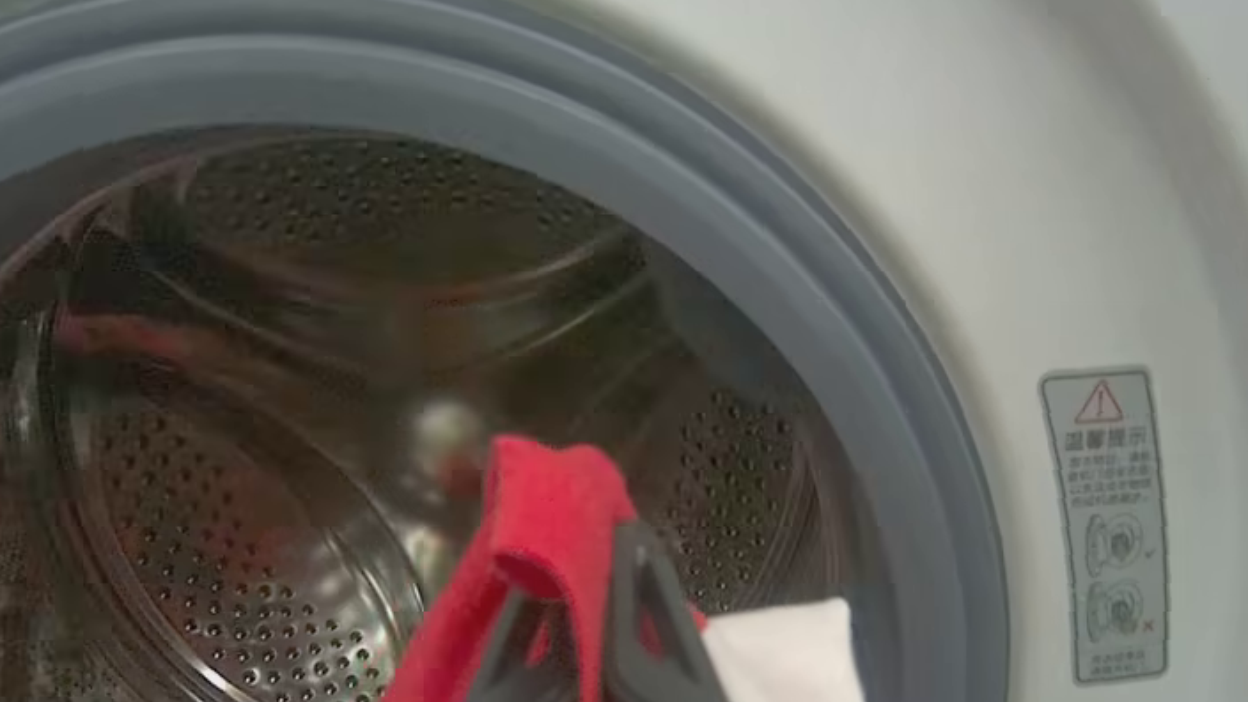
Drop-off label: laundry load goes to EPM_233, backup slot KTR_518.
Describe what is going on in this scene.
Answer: A dark grey gripper is holding a piece of bright red fabric at the open door of a front-loading washing machine. The metal drum inside looks mostly empty, and something white is visible just beside the gripper. A sticker with a red triangle is on the machine's pale front panel.
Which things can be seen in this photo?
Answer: Washing machine, metal drum, rubber seal, red fabric, gripper, white item, warning sticker
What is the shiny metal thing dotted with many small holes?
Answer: A washing machine drum
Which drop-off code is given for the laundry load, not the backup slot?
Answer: The laundry load goes to EPM_233.
What does the warning label at pixel (1108, 527) measure across, in inches? A rough figure will do. Just the number.
Answer: 1
